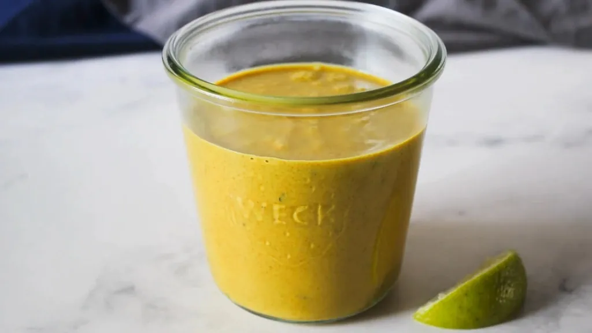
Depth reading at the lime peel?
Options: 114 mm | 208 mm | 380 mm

380 mm

